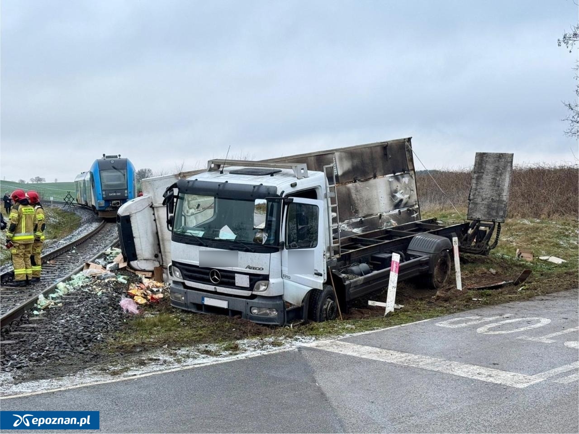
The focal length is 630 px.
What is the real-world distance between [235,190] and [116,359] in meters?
2.79

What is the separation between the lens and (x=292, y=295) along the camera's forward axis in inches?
351

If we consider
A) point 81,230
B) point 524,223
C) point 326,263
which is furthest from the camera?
point 81,230

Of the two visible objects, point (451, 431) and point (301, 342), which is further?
point (301, 342)

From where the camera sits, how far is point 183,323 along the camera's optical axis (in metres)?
9.19

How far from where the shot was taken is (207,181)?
916 cm

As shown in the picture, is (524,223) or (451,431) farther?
(524,223)

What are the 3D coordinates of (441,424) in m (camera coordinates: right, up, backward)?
(1.31, -1.79, -5.41)

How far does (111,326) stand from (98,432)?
12.8 ft

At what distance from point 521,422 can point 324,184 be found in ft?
16.4

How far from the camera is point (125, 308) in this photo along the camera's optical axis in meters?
9.92

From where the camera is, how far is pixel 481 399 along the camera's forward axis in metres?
6.04

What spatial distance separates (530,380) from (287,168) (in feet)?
15.7

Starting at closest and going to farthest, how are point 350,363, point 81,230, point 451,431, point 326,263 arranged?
point 451,431 < point 350,363 < point 326,263 < point 81,230

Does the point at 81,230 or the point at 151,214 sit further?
the point at 81,230

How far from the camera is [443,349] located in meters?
7.91

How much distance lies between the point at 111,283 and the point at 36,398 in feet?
18.4

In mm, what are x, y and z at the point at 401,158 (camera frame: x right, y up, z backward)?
(2499, 1308, -14008)

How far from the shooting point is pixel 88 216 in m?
35.7

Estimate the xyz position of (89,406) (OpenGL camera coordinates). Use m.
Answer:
(-1.84, -1.75, -5.79)

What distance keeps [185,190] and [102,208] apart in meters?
22.2

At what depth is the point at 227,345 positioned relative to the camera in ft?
26.2

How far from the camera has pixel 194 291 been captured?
918 centimetres
